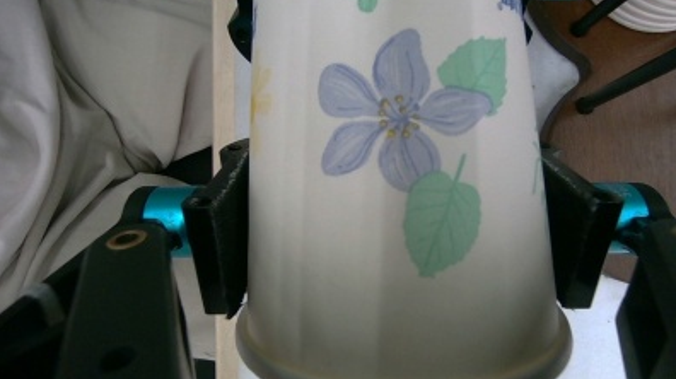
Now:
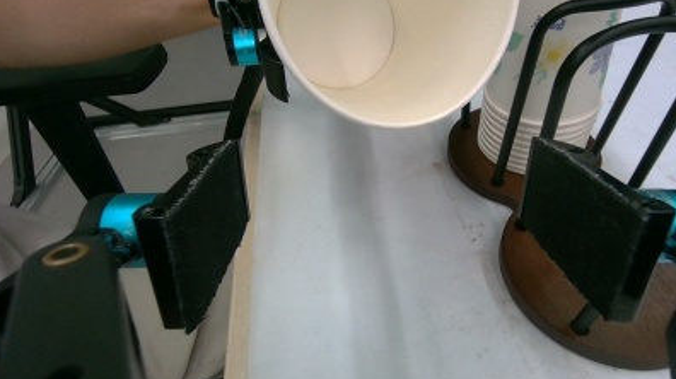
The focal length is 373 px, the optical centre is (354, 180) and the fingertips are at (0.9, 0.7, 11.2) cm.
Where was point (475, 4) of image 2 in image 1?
out of view
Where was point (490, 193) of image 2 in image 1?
[563, 44]
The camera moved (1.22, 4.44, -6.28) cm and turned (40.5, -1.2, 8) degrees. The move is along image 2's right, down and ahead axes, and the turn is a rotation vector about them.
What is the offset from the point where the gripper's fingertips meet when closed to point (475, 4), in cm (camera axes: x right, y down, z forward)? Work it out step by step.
Same point in image 1: out of view, so can't triangulate
Depth by eye ≈ 11.6 cm
Right of the camera = (x - centre x) × depth / focal length = (475 - 354) × 11.6 / 373 = 3.8 cm
Down from the camera = (y - centre y) × depth / focal length = (4 - 180) × 11.6 / 373 = -5.5 cm
Offset = (right, down, depth) - fingertips = (3.8, -5.5, 11.6) - (0.9, 0.7, 11.2) = (2.9, -6.2, 0.4) cm
Would closing now pinch that exact spot? no
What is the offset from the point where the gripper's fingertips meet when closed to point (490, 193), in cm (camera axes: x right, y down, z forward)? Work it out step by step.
Same point in image 1: (563, 44)
Lens distortion: small
Without the rotation = (563, 44) rotated by (-40.5, 1.2, -8) degrees = (567, 289)
Parallax in y = 289 - 193 = 96 px
Pixels from centre = 289 - 180 = 109 px
Depth = (focal length × move down - pixels from centre × move ahead) / parallax = (373 × 4.44 - 109 × (-6.28)) / 96 = (1656.12 - (-684.52)) / 96 = 2340.64 / 96 = 24.4 cm
Right of the camera = (x - centre x) × depth / focal length = (490 - 354) × 24.4 / 373 = 8.9 cm
Down from the camera = (y - centre y) × depth / focal length = (193 - 180) × 24.4 / 373 = 0.9 cm
Offset = (right, down, depth) - fingertips = (8.9, 0.9, 24.4) - (0.9, 0.7, 11.2) = (8.0, 0.2, 13.2) cm
Would closing now pinch that exact spot? no
